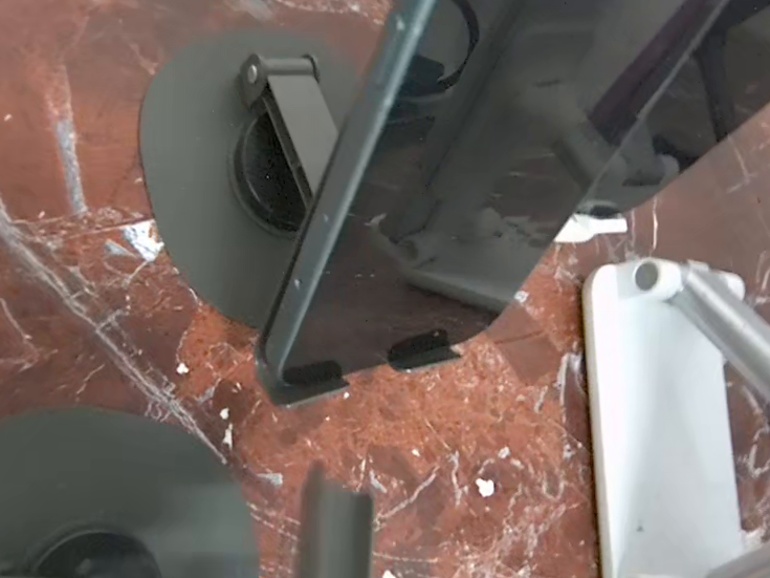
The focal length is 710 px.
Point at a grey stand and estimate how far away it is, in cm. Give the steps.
Pixel: (254, 94)
Edges: (181, 274), (275, 30)
Size in the image = sqrt((275 - 181)**2 + (274 - 30)**2) = 261 px
True size ~ 7.7 cm
Depth = focal length * true size / size in the image = 710 * 7.7 / 261 = 20.9 cm
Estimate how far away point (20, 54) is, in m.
0.175
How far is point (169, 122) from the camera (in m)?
0.189
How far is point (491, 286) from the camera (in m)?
0.176
